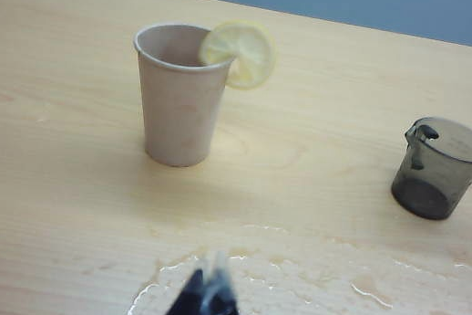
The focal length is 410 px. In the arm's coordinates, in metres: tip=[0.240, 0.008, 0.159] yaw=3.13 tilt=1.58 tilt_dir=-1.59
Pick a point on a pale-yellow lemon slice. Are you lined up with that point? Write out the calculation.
Pale-yellow lemon slice: pixel (238, 52)
Spot straight below the gripper: below the picture
Error right in the picture ≈ 0.005 m
Error up in the picture ≈ 0.212 m
Picture right, in the arm's axes = (cos(yaw), sin(yaw)) = (cos(3.13), sin(3.13)) = (-1.000, 0.012)
Picture up, in the arm's axes = (-sin(yaw), cos(yaw)) = (-0.012, -1.000)
Move = error right * picture right + error up * picture up = 0.005 * (-1.000, 0.012) + 0.212 * (-0.012, -1.000) = (-0.008, -0.212) m
New position = tip + move = (0.240, 0.008) + (-0.008, -0.212) = (0.232, -0.204) m
Length of the move = sqrt((-0.008)^2 + (-0.212)^2) = 0.212 m
Lined up (within 0.02 m)? 0.212 >= 0.02, so no
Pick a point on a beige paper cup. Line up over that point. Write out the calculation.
Beige paper cup: pixel (178, 96)
Spot straight below the gripper: below the picture
Error right in the picture ≈ -0.033 m
Error up in the picture ≈ 0.192 m
Picture right, in the arm's axes = (cos(yaw), sin(yaw)) = (cos(3.13), sin(3.13)) = (-1.000, 0.012)
Picture up, in the arm's axes = (-sin(yaw), cos(yaw)) = (-0.012, -1.000)
Move = error right * picture right + error up * picture up = -0.033 * (-1.000, 0.012) + 0.192 * (-0.012, -1.000) = (0.031, -0.192) m
New position = tip + move = (0.240, 0.008) + (0.031, -0.192) = (0.271, -0.184) m
Length of the move = sqrt(0.031^2 + (-0.192)^2) = 0.194 m
Lined up already (within 0.02 m)? 0.194 >= 0.02, so no
